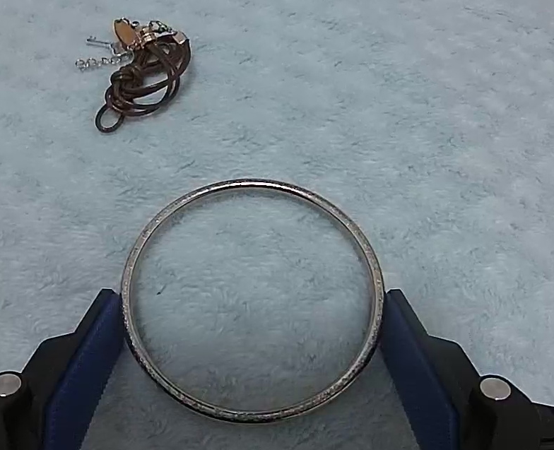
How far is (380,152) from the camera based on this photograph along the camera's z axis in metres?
0.148

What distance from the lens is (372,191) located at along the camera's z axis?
140 mm

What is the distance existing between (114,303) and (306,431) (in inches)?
2.35

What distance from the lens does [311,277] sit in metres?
0.124

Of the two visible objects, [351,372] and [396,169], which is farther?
[396,169]

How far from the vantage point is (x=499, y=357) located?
112mm

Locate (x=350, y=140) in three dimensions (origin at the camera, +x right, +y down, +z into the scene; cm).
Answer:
(2.6, -3.0, 15.0)

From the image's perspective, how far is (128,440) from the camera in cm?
9.8

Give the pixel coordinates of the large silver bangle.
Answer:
[253,302]

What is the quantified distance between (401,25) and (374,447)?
0.590 feet

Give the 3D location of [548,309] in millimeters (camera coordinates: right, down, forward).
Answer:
(89, 29, 120)

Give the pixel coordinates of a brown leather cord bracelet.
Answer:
[142, 75]

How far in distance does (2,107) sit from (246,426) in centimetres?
15.6

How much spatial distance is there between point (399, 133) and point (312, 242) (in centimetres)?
5.7

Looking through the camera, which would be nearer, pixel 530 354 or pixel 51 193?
pixel 530 354

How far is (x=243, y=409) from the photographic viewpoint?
105 mm

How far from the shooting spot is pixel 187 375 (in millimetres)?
108

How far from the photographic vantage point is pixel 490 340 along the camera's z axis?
4.54 inches

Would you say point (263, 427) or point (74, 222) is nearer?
point (263, 427)
